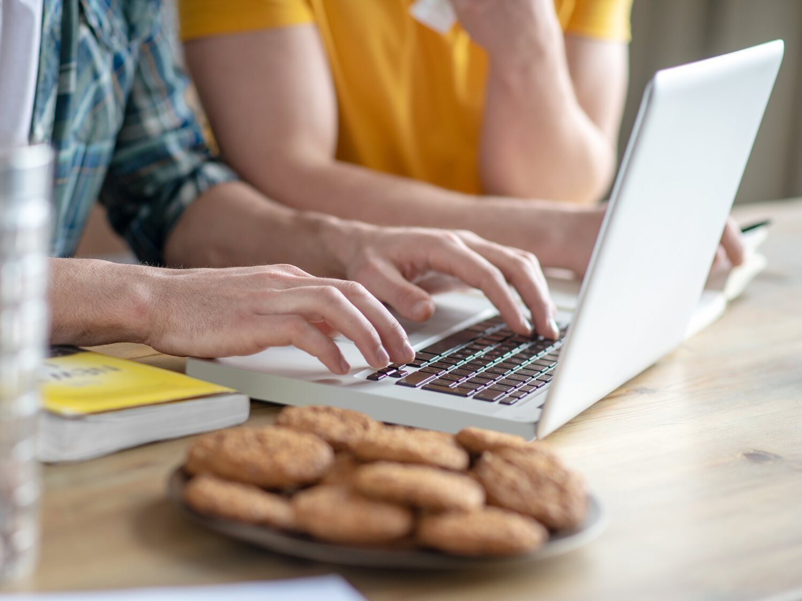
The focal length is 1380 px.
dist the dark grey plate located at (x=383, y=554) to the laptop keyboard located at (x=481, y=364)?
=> approx. 30.8cm
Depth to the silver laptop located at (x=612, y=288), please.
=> approx. 81.0cm
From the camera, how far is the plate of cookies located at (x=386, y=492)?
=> approx. 67.3cm
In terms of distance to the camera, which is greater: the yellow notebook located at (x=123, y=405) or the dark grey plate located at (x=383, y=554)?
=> the yellow notebook
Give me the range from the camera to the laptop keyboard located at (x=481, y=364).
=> approx. 94.5cm
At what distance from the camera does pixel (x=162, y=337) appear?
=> approx. 93.2cm
